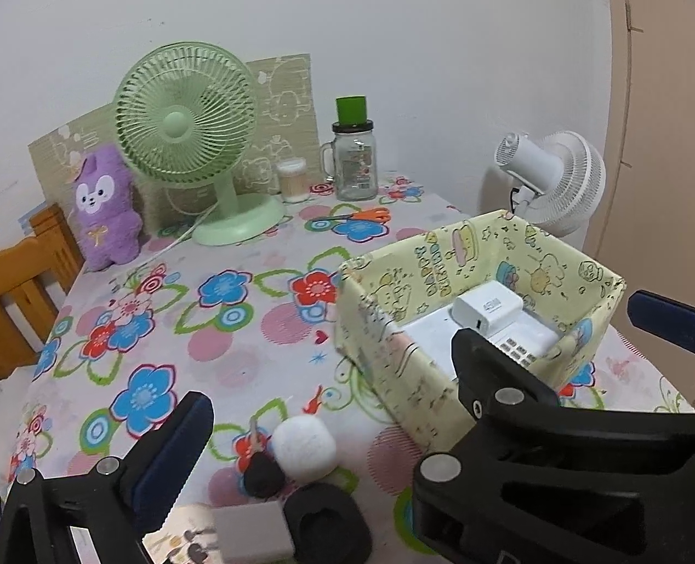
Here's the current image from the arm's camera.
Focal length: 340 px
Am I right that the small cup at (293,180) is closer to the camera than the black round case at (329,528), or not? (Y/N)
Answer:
N
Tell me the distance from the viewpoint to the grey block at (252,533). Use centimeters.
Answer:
15.9 centimeters
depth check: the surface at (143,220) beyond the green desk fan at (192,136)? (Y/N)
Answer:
Y
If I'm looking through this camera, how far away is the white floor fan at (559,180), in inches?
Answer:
26.0 inches
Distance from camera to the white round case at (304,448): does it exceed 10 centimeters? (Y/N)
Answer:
Y
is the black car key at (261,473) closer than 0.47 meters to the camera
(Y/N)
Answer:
Y
